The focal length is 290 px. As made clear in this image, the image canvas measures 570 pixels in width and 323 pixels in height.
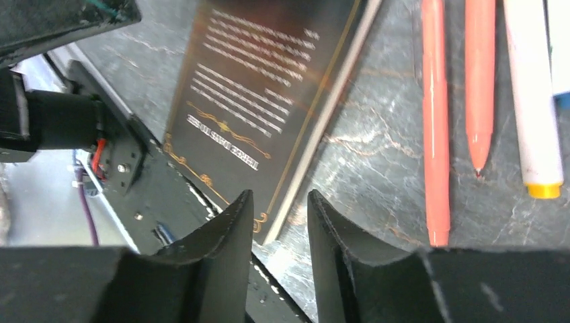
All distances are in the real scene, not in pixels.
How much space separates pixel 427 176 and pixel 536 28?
77mm

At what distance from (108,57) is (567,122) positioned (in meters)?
0.406

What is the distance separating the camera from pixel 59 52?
0.415m

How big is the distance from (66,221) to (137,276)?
19.86 inches

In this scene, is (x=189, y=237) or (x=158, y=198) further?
(x=158, y=198)

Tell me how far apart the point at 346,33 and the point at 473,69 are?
0.221 ft

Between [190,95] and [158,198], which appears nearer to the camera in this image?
[190,95]

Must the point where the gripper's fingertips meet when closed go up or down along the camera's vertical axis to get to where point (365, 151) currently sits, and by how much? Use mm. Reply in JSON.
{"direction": "up", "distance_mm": 24}

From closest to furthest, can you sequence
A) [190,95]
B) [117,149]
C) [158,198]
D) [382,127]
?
[382,127] < [190,95] < [158,198] < [117,149]

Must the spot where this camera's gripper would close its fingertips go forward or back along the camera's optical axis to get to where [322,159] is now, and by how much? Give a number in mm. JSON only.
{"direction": "forward", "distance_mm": 41}

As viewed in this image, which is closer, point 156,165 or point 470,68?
point 470,68

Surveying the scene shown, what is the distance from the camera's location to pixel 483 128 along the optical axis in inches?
5.29

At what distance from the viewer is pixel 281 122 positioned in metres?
0.193

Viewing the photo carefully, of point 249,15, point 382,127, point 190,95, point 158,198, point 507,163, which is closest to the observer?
point 507,163

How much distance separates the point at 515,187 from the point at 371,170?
6.8 centimetres

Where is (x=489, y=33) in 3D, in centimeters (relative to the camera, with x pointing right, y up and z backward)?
(9.4, 5.9, -13.1)

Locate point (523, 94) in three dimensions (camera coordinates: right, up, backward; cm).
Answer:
(10.5, 3.0, -12.6)

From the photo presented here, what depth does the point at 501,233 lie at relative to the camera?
139mm

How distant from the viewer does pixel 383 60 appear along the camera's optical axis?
6.49 inches

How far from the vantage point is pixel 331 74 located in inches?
6.68

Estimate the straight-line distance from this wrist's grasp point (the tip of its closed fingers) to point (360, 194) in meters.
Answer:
0.056

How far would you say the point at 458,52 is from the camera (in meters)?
0.144

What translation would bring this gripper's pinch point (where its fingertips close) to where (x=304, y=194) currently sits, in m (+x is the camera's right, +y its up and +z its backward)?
(0.016, -0.005, -0.051)

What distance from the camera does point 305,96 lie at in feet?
0.592

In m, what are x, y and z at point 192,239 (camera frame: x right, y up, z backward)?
(-0.027, -0.023, -0.084)

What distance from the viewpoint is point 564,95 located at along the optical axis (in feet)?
0.390

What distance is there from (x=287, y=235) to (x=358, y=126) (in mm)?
92
